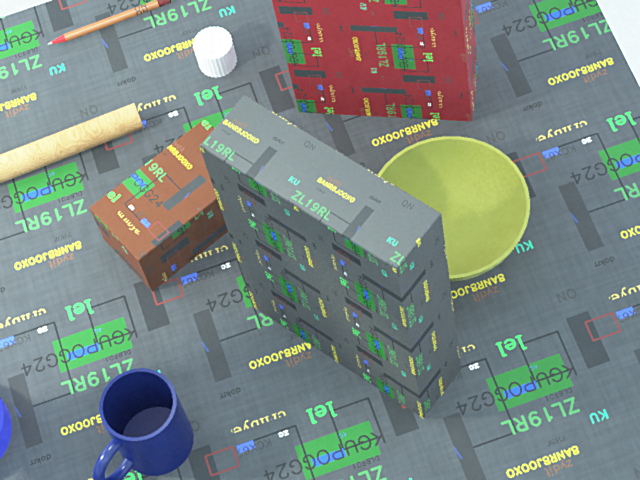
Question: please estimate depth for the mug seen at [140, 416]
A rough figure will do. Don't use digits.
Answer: one hundred sixty-three centimetres

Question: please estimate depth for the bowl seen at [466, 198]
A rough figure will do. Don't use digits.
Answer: one hundred sixty-nine centimetres

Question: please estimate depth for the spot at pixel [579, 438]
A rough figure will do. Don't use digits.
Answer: one hundred fifty-eight centimetres

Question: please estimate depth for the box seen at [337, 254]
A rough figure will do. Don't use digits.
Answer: one hundred forty-one centimetres

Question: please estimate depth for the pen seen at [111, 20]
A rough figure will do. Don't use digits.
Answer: one hundred eighty-three centimetres

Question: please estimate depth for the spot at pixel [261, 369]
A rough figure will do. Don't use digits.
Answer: one hundred sixty-four centimetres

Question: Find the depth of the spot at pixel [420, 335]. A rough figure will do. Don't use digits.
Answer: one hundred forty-eight centimetres

